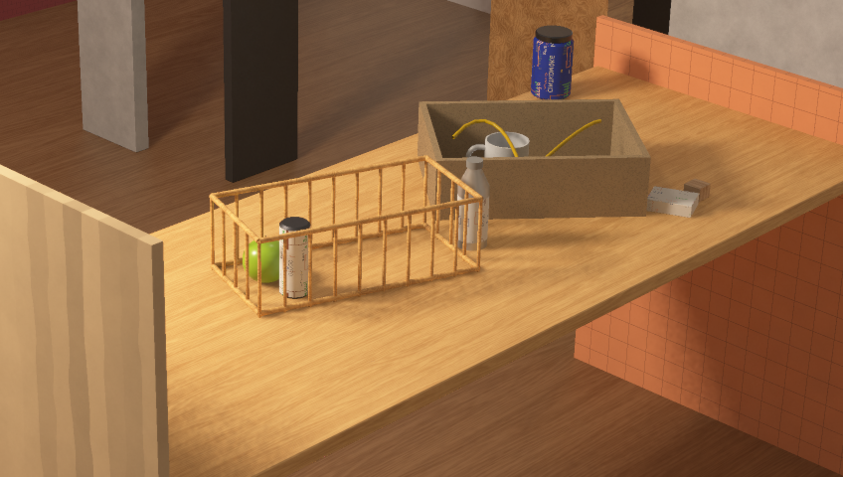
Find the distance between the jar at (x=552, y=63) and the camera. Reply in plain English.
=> Estimated at 14.3 ft.
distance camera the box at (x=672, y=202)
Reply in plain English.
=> Somewhere near 12.7 ft.
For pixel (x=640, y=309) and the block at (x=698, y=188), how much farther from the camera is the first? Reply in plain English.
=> My estimate is 2.7 ft.
